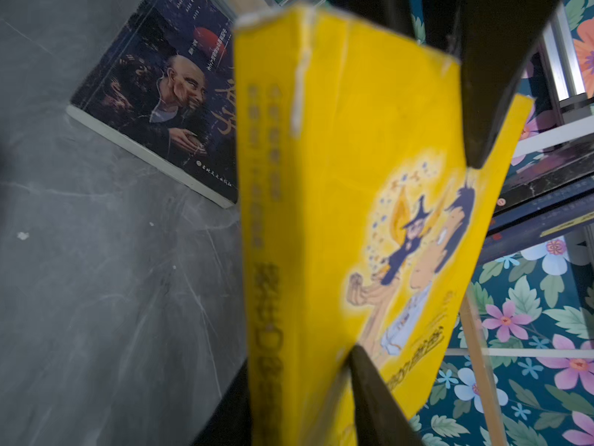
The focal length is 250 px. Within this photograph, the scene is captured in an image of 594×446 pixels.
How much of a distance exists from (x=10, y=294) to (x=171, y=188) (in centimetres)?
12.1

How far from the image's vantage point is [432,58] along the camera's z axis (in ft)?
0.20

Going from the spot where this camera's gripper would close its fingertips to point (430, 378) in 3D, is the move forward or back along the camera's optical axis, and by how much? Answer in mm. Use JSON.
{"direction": "forward", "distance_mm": 67}

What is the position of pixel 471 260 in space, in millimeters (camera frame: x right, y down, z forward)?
(102, 21, 144)

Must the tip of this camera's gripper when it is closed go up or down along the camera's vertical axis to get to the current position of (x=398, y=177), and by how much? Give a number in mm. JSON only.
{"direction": "up", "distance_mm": 59}

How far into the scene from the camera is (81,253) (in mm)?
176

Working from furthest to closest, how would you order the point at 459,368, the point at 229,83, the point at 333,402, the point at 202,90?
the point at 459,368 → the point at 229,83 → the point at 202,90 → the point at 333,402

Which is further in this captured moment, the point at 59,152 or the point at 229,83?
the point at 229,83

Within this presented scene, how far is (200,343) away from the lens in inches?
9.13

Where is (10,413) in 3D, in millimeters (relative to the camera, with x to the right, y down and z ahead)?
(-152, 94, 142)

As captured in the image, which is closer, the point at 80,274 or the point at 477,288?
the point at 80,274

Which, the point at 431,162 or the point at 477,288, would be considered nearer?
the point at 431,162

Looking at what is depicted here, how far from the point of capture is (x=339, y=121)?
0.05m

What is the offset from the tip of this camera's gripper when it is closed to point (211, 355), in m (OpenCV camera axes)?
(-0.081, 0.067, 0.142)

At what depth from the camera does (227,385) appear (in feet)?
0.81

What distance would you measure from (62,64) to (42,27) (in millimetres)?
23

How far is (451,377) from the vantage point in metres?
0.52

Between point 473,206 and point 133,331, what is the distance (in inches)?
9.20

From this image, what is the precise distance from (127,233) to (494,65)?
23.4cm

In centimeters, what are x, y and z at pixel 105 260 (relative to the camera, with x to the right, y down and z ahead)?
(-13.8, 2.5, 18.7)

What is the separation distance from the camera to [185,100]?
0.25 metres

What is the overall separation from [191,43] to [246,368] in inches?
12.05

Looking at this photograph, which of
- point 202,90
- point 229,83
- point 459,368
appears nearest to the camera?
point 202,90

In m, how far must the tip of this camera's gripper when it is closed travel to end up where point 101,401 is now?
0.16

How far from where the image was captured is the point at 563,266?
16.12 inches

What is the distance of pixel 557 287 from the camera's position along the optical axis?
417 mm

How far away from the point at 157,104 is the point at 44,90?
0.07 metres
